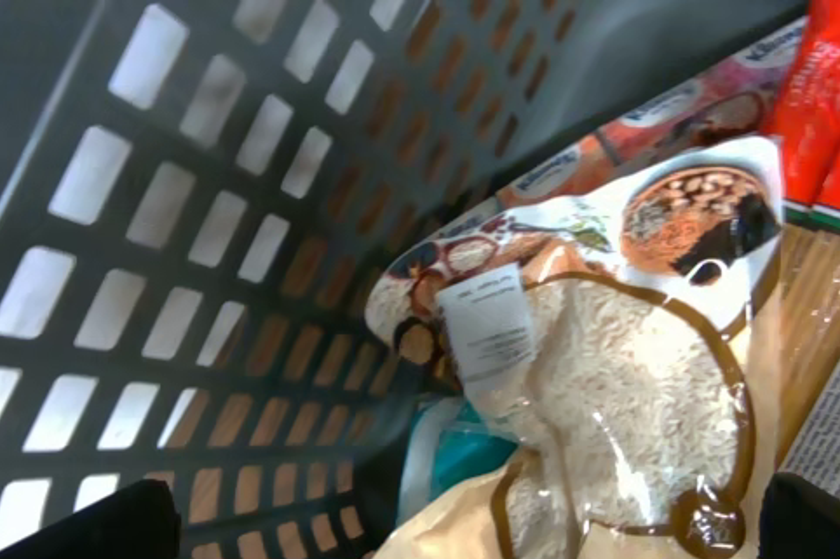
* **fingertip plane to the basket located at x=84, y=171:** 83 mm
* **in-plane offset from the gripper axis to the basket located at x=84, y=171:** 97 mm to the left, 40 mm up
